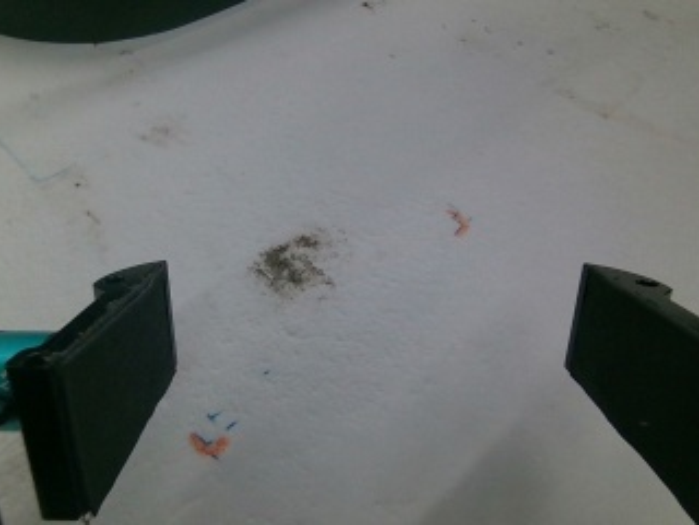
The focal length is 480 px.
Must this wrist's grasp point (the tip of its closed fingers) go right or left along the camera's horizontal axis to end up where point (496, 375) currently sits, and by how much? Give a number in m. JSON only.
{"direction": "right", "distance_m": 0.036}

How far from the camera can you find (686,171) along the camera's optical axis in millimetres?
183

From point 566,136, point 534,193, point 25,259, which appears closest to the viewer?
point 25,259

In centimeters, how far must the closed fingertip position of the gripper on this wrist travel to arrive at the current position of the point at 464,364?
3.6

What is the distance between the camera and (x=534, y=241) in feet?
0.51

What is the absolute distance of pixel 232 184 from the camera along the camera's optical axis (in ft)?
0.51

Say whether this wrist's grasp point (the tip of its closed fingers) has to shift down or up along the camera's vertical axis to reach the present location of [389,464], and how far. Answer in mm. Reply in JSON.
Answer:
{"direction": "down", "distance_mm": 40}

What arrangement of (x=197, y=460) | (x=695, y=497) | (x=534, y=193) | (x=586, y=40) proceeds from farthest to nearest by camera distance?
(x=586, y=40)
(x=534, y=193)
(x=197, y=460)
(x=695, y=497)

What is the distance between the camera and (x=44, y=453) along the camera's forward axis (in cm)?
5.8

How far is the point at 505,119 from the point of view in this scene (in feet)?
0.62

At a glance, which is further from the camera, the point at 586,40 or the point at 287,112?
the point at 586,40

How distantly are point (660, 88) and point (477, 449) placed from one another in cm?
18.8

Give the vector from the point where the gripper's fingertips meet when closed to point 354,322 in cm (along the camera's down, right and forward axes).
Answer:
(0.9, -0.2, 1.8)

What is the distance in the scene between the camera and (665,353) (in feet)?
0.25

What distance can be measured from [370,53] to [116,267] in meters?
0.14

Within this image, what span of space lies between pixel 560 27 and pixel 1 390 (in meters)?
0.27

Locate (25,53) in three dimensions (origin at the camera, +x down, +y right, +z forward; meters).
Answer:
(-0.086, -0.133, 0.186)

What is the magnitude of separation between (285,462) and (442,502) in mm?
37

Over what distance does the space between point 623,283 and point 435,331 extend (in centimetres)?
5.4

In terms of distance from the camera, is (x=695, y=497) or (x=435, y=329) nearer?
(x=695, y=497)

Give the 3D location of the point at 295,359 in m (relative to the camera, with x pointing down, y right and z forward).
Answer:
(0.025, -0.014, 0.123)

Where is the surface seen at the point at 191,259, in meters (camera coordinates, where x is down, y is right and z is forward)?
(-0.001, -0.047, 0.138)

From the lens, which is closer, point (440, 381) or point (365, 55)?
point (440, 381)

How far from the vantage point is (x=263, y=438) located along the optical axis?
0.365 feet

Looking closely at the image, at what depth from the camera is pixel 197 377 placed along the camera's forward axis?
0.12 metres

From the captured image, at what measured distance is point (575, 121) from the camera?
19.4cm

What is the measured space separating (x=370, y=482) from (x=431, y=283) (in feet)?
0.19
